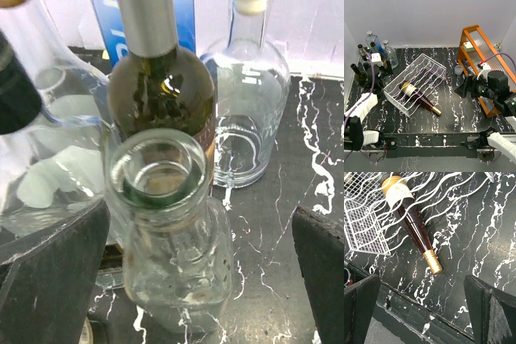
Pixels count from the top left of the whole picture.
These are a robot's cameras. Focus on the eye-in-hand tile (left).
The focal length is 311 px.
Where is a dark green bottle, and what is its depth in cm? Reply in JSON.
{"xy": [162, 94], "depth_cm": 18.7}
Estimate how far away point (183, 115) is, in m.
0.20
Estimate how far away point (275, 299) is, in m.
0.31
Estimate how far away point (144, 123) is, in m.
0.20
